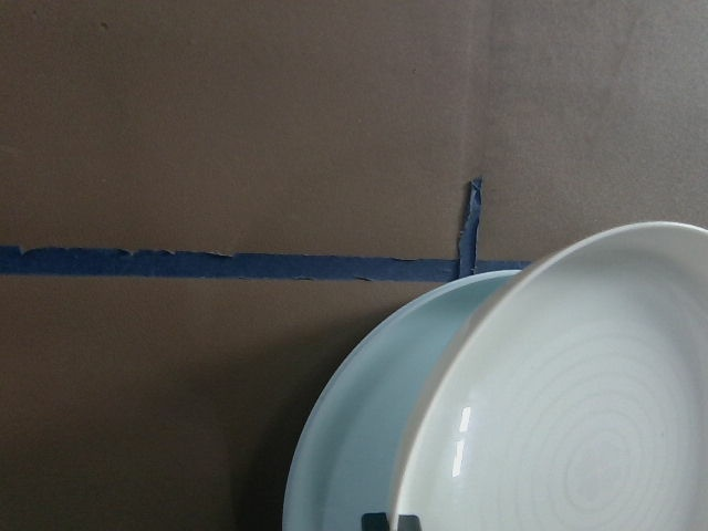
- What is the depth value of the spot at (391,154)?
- About 21.1 cm.
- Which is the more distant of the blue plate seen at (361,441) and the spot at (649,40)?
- The spot at (649,40).
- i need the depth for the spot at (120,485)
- About 18.9 cm.
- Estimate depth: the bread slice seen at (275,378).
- I don't see the bread slice anywhere in the frame.
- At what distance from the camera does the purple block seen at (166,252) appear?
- I don't see the purple block anywhere in the frame.
